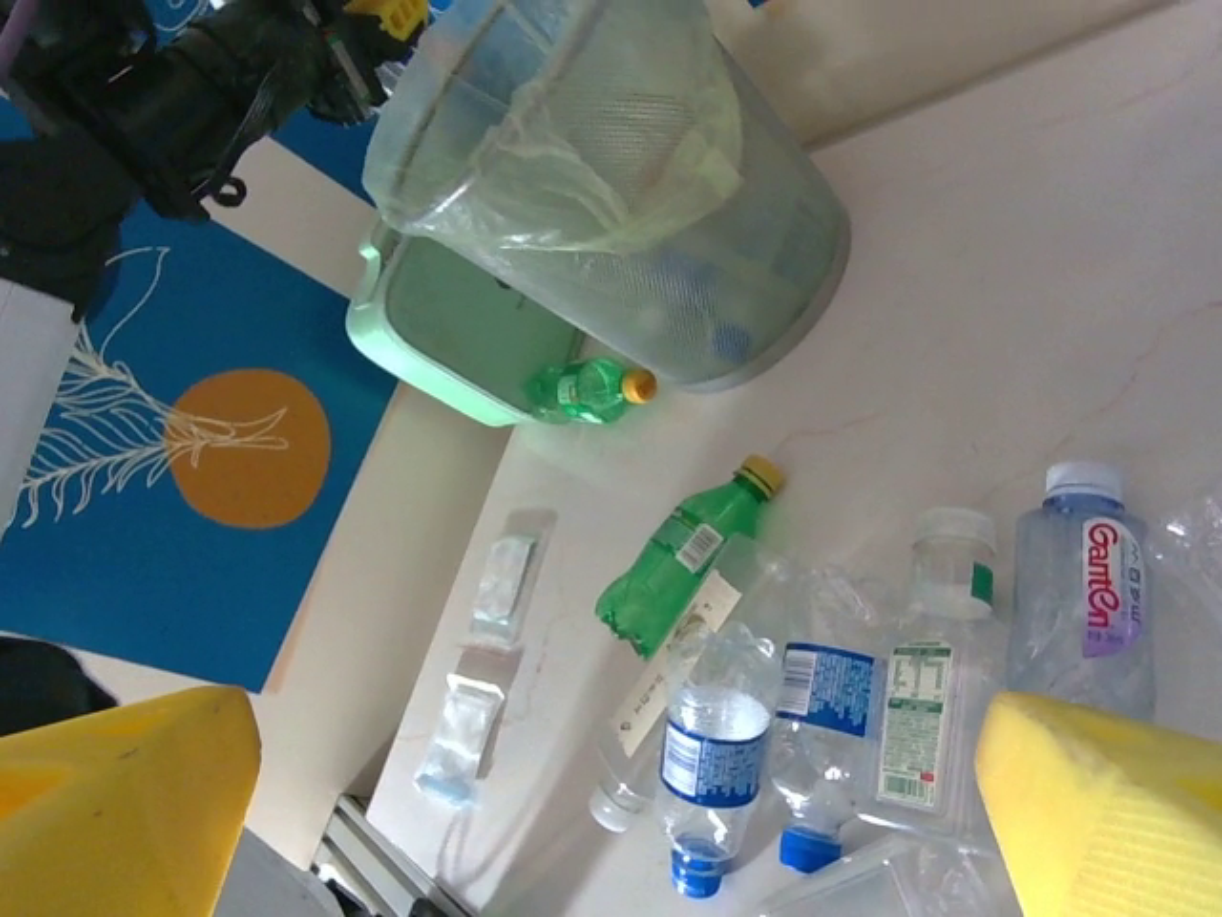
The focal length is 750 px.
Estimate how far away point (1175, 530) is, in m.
0.31
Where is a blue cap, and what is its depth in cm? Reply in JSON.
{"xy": [808, 851], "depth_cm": 37.8}
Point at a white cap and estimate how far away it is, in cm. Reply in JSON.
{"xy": [1096, 478], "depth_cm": 35.1}
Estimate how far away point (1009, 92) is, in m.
0.55
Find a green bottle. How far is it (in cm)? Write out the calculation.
Position in the image: (646, 600)
Edges: (617, 636), (768, 460)
Size in pixels = sqrt((768 - 617)^2 + (636 - 460)^2) = 232 px
True size: about 16.2 cm
Depth = focal length * true size / size in pixels = 750 * 16.2 / 232 = 52.4 cm
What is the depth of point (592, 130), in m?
0.43
